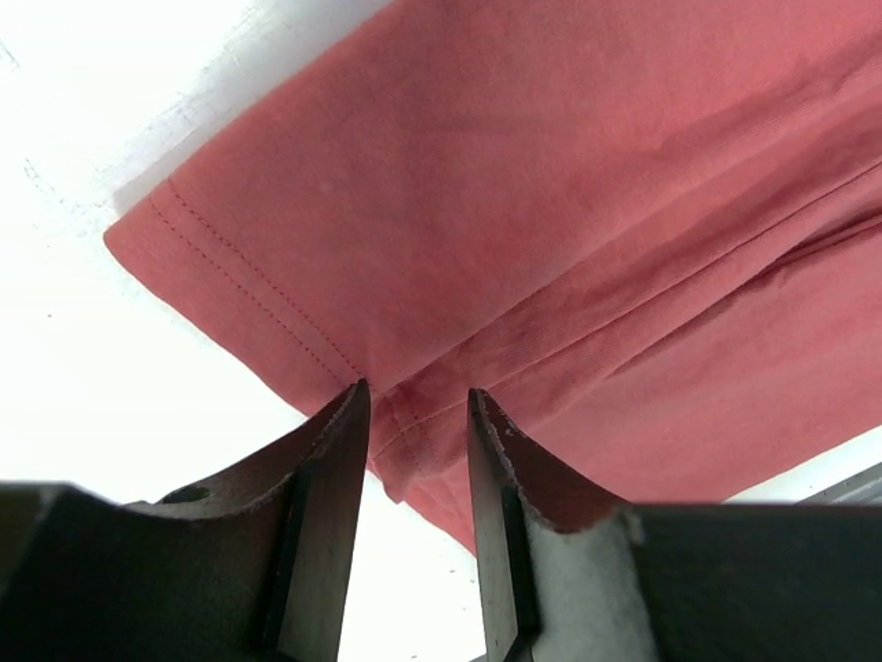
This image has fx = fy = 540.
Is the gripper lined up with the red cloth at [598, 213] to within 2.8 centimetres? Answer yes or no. no
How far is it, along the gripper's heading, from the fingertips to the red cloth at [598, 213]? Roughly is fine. Roughly 4 centimetres.
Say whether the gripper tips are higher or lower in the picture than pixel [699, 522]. Higher.
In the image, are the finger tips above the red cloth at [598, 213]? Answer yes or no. No.
